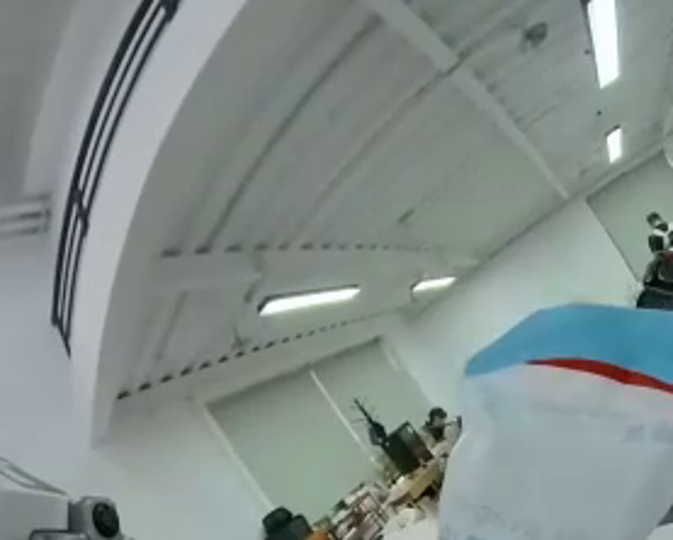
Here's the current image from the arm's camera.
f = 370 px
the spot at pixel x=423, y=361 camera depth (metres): 6.16
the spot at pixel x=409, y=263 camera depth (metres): 5.26
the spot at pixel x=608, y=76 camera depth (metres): 2.56
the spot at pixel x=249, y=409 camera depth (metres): 4.95
